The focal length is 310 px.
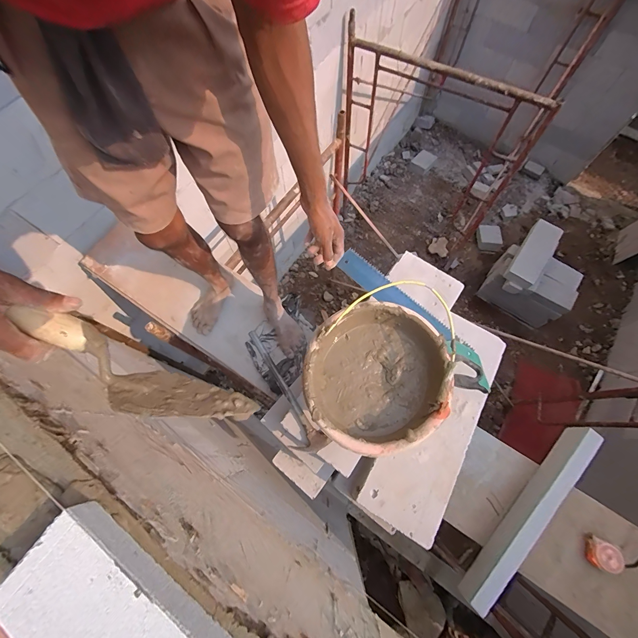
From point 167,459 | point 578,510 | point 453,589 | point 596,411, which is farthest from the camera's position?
point 453,589

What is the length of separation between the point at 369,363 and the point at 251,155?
460mm

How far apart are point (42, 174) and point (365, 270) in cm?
111.8

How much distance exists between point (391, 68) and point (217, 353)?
2014 mm

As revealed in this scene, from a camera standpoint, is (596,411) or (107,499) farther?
(596,411)

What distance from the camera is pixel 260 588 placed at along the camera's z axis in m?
0.411

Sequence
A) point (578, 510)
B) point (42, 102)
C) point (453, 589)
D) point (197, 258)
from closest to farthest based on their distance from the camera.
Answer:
point (42, 102) < point (197, 258) < point (578, 510) < point (453, 589)

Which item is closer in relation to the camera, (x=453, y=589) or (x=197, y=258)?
(x=197, y=258)

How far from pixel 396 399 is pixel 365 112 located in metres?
2.344

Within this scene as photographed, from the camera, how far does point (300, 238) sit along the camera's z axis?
9.264 ft

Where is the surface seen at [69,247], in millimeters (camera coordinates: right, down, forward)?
(-952, -273, 1190)

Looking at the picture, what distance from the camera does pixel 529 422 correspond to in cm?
229.1

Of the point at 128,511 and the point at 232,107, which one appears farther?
the point at 232,107

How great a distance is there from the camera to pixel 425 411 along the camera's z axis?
607 mm

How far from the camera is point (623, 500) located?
1380mm

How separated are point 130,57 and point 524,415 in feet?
9.309

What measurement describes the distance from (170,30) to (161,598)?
2.102ft

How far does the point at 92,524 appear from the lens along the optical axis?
33.5 centimetres

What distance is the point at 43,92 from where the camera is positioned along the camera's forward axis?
1.352 ft

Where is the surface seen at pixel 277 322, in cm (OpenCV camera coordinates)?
(-13.9, 1.3, 105.0)

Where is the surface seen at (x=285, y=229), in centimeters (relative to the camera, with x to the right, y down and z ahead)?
(-29.3, -79.0, 274.8)

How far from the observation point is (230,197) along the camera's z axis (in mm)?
598

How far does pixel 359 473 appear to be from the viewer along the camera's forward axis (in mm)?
809
